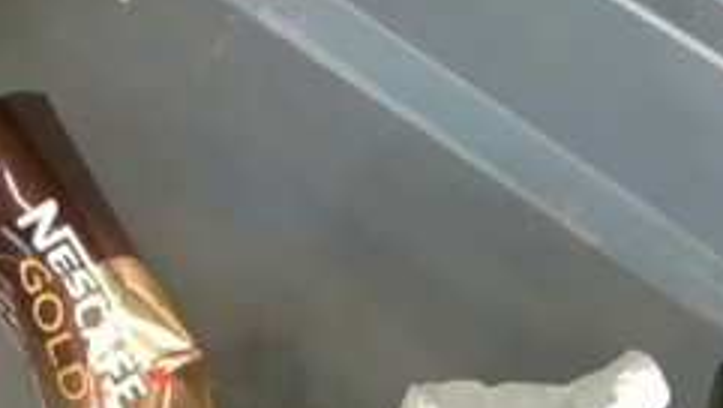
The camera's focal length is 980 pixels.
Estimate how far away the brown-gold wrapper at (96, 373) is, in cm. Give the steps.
Actual size ~ 3.4 cm
Endpoints: (43, 398), (187, 332)
Size in pixels = sqrt((187 - 43)**2 + (398 - 332)**2) = 158 px
Depth = focal length * actual size / size in pixels = 980 * 3.4 / 158 = 21.1 cm
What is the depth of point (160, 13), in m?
0.271
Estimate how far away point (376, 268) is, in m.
0.249
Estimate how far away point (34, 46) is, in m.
0.265
